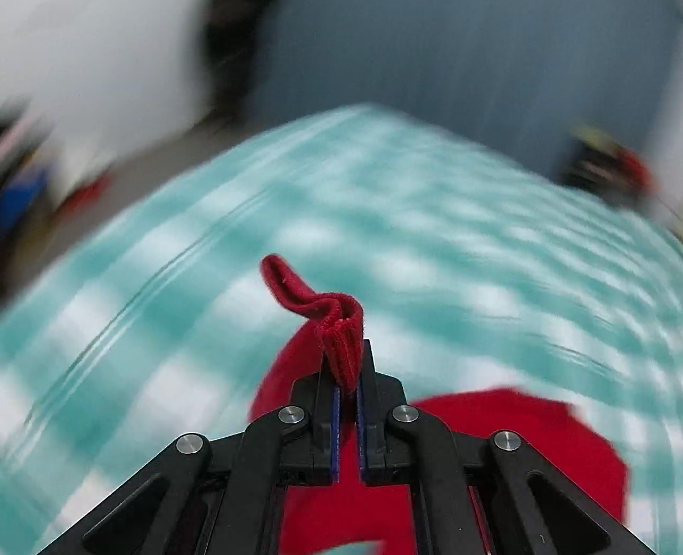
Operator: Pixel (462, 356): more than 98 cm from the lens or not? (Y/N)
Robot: N
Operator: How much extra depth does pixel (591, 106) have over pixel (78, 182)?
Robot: 27.8 cm
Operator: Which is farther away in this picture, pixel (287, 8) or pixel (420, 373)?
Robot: pixel (287, 8)
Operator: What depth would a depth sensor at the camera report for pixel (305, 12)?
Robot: 167.1 cm
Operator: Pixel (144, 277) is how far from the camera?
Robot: 36.8 cm
